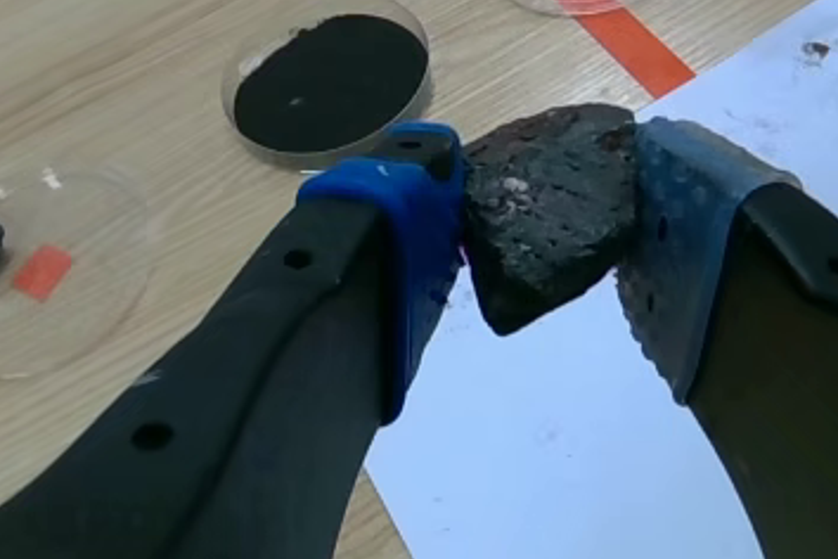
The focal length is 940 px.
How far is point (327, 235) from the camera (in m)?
0.107
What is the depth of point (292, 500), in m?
0.092
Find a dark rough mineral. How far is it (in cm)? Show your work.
Location: (552, 200)
Edge pixels: (465, 219), (635, 219)
Size in the image = 635 - 465 = 170 px
Physical size ~ 2.4 cm
Depth = focal length * physical size / size in the image = 940 * 2.4 / 170 = 13.3 cm
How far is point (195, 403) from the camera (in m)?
0.081
